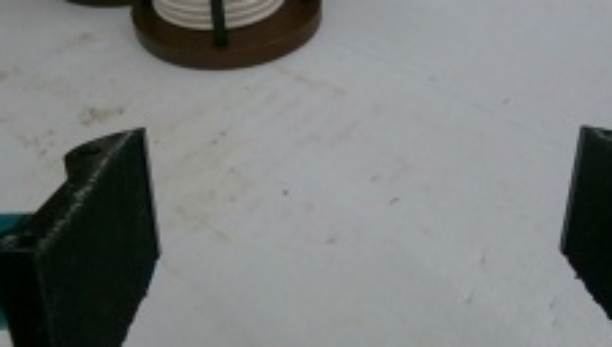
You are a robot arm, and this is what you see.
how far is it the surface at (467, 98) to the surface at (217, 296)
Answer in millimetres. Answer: 156 mm.
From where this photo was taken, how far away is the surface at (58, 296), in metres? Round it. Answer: 0.07 m.
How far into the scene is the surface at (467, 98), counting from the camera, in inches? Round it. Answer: 11 in.
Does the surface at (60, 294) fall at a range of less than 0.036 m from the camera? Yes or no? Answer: No.
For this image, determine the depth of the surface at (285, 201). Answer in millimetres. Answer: 239 mm.
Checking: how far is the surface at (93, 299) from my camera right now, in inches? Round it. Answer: 3 in.
